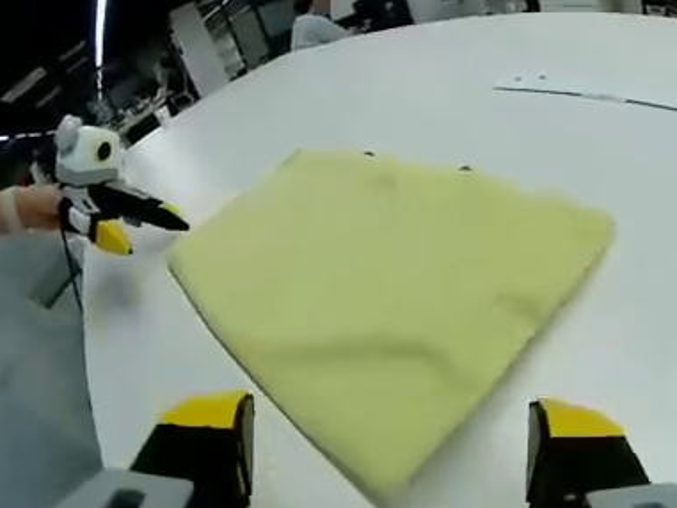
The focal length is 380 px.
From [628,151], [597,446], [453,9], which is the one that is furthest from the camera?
[453,9]

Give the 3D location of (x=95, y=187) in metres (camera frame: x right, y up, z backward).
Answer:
(-0.303, 0.074, -0.388)

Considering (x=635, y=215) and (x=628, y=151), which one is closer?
(x=635, y=215)

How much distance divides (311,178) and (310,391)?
0.225 m

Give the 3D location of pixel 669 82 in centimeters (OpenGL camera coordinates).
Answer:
(38.5, 19.7, -27.9)

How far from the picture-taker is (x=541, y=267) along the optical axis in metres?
0.180

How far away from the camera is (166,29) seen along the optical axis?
4532mm

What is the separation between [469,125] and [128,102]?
574.6 centimetres

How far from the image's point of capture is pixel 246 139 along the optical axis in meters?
0.655

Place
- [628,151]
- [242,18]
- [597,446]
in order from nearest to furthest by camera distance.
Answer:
[597,446] < [628,151] < [242,18]

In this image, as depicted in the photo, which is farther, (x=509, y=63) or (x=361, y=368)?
(x=509, y=63)

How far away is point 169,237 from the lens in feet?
1.466

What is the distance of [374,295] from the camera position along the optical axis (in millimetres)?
219

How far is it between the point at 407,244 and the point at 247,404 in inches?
6.26

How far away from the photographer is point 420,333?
185mm

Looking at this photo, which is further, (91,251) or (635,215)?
(91,251)

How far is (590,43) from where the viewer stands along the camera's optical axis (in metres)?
0.439

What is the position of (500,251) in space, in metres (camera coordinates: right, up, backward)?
(0.091, 0.001, -0.200)

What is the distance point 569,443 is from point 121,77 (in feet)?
19.963

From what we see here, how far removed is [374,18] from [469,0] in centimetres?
86.1

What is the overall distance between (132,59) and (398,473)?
19.938 feet

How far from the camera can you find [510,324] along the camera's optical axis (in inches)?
6.46

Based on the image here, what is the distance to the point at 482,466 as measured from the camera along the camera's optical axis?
0.130 metres
